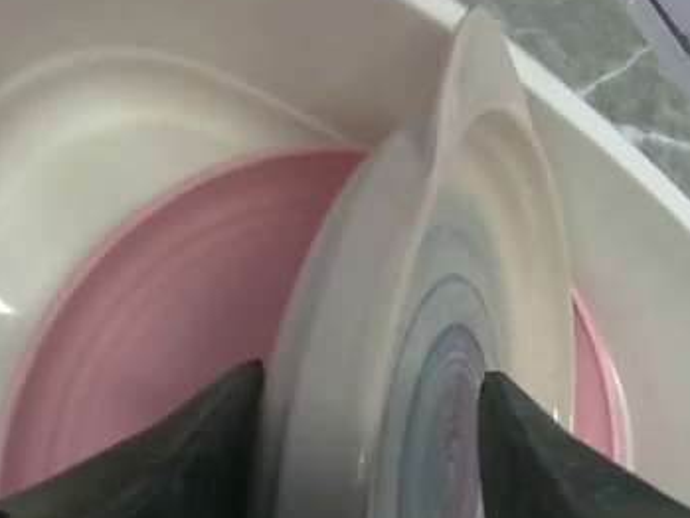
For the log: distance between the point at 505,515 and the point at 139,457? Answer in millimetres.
approx 52 mm
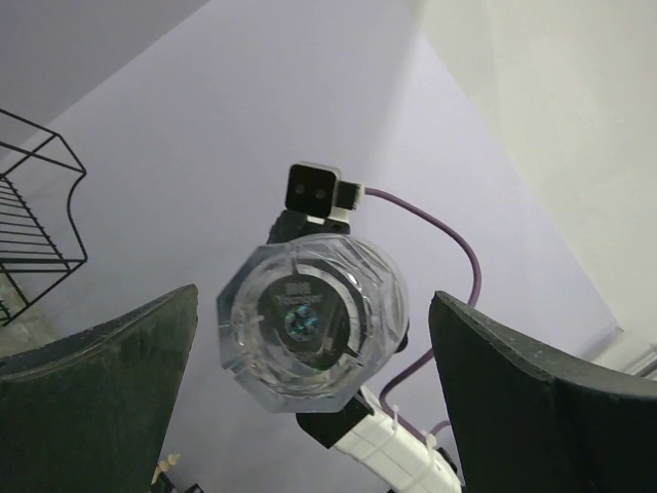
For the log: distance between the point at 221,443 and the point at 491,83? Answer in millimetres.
approx 891 mm
